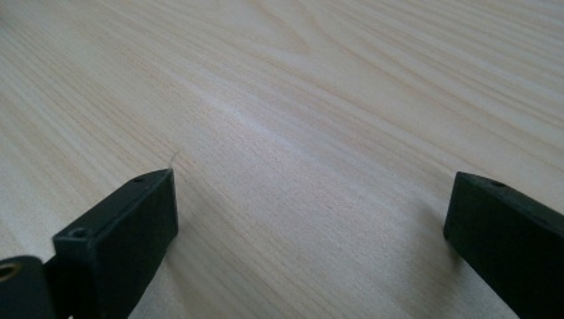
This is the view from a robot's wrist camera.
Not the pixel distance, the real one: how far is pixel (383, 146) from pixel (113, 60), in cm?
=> Approx. 12.9 cm.
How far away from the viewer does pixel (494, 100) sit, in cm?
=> Approx. 12.4 cm.
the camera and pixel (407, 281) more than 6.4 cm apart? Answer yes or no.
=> Yes.
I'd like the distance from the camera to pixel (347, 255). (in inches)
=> Approx. 3.7 in.
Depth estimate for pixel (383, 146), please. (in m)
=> Approx. 0.114 m.
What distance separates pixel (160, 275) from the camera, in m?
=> Approx. 0.093 m.
